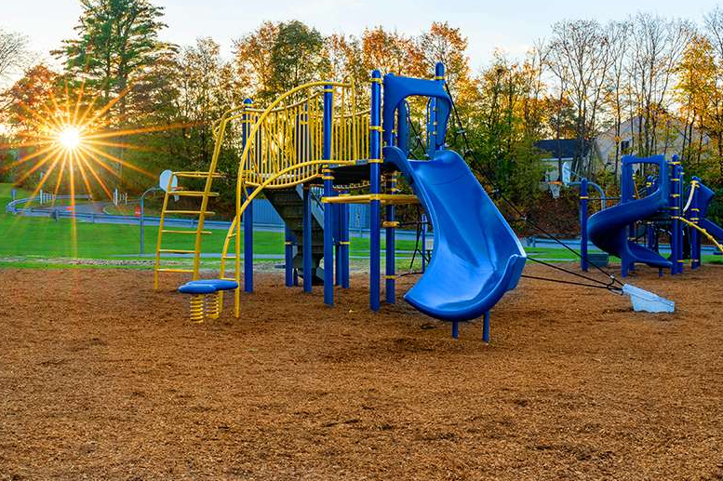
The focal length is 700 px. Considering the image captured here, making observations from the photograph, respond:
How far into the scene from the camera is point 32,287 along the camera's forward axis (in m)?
12.0

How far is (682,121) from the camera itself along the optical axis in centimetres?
4140

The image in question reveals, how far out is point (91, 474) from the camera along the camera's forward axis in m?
3.72

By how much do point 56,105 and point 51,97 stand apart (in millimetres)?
675

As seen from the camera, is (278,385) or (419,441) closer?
(419,441)

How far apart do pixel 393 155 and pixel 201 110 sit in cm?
4453

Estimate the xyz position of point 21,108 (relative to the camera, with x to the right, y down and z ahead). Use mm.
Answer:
(-25342, -9860, 52239)

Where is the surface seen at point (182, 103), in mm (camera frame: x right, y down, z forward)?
(-13250, -10146, 51933)

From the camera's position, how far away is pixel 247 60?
49.2 meters

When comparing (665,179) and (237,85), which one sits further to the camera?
(237,85)

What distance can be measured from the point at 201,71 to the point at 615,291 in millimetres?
43932

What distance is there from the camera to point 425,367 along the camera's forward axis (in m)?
6.40

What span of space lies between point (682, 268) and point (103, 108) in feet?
148

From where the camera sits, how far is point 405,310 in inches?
398

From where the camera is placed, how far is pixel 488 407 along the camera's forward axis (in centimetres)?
504

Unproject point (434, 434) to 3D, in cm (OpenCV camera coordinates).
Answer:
(46, 122, 440)

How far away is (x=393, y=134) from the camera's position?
1029cm

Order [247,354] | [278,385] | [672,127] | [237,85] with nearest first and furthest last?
[278,385]
[247,354]
[672,127]
[237,85]

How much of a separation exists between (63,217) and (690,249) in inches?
1370

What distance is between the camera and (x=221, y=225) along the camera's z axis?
40.6 m

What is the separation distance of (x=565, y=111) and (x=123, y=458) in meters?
46.1

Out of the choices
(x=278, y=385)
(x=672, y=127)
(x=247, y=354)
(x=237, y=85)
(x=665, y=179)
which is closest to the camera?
(x=278, y=385)

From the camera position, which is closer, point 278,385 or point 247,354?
point 278,385
